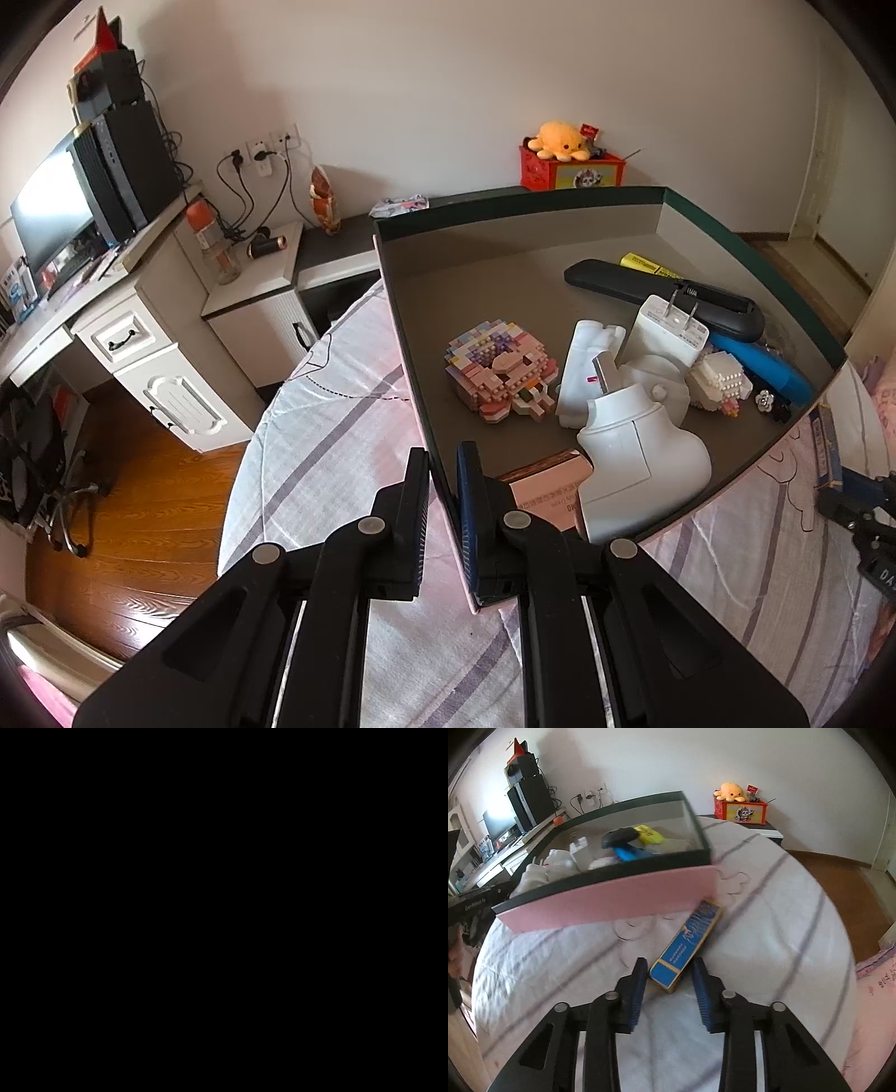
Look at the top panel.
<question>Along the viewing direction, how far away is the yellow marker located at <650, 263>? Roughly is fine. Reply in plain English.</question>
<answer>Looks like 23 centimetres.</answer>
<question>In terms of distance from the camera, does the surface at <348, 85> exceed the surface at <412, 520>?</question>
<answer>Yes.</answer>
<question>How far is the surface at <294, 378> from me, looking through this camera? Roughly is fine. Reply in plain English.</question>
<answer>It's 22 centimetres away.</answer>
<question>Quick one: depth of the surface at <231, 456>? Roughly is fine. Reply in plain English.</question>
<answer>99 centimetres or so.</answer>
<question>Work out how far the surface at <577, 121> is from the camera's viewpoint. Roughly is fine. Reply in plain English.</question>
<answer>That's 96 centimetres.</answer>
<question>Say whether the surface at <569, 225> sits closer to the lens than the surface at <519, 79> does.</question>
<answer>Yes.</answer>
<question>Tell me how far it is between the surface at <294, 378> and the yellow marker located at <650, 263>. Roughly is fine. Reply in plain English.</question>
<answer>That's roughly 28 centimetres.</answer>
